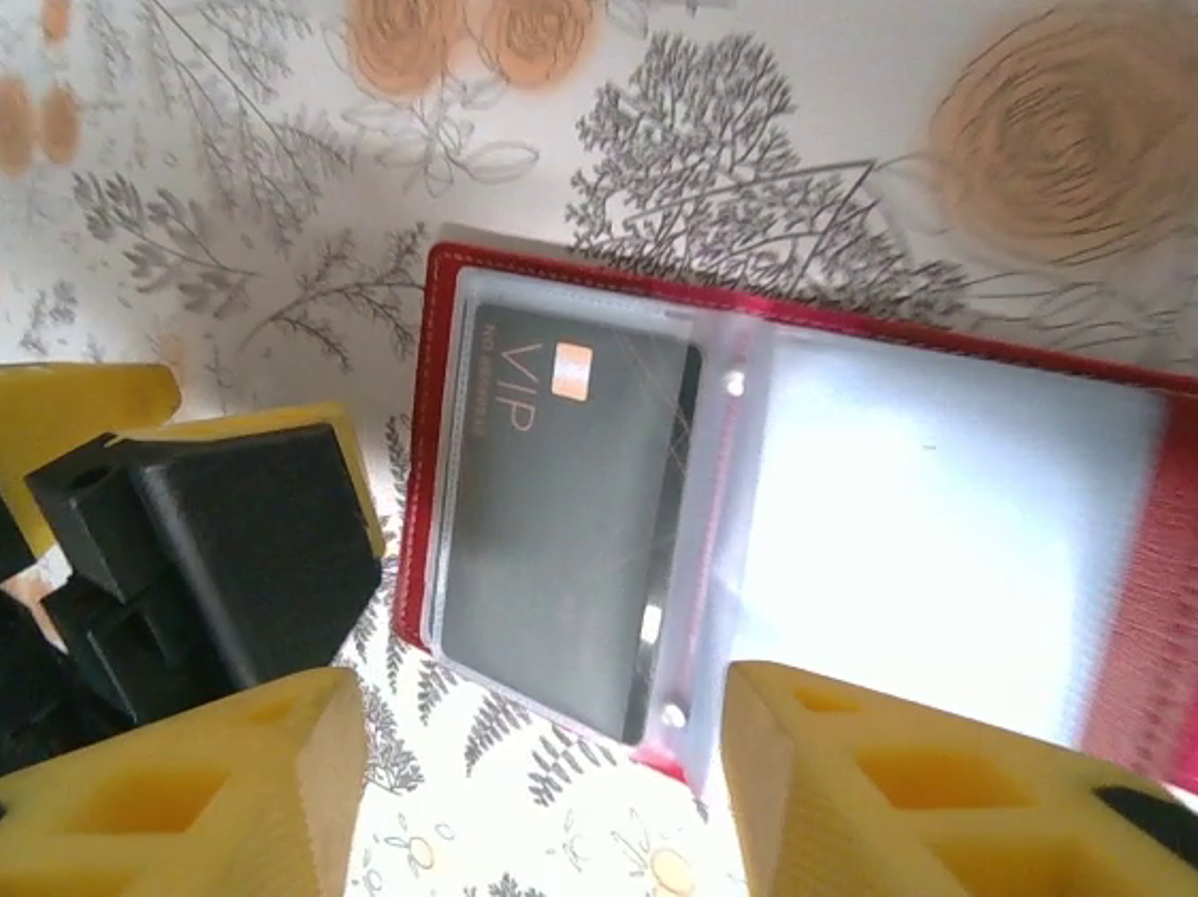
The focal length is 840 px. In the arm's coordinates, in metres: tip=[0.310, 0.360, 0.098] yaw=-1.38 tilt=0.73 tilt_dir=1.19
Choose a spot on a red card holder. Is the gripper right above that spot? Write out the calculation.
Red card holder: at (1150, 706)
Spot straight below the gripper: (795, 542)
Error right in the image ≈ 0.056 m
Error up in the image ≈ -0.019 m
Image right, in the arm's axes = (cos(yaw), sin(yaw)) = (cos(-1.38), sin(-1.38)) = (0.190, -0.982)
Image up, in the arm's axes = (-sin(yaw), cos(yaw)) = (0.982, 0.190)
Move = error right · image right + error up · image up = 0.056 · (0.190, -0.982) + (-0.019) · (0.982, 0.190) = (-0.008, -0.059) m
Target = tip + move = (0.310, 0.360) + (-0.008, -0.059) = (0.302, 0.301) m
Length of the move = √((-0.008)² + (-0.059)²) = 0.060 m
Lined up (within 0.02 m)? 0.060 ≥ 0.02, so no
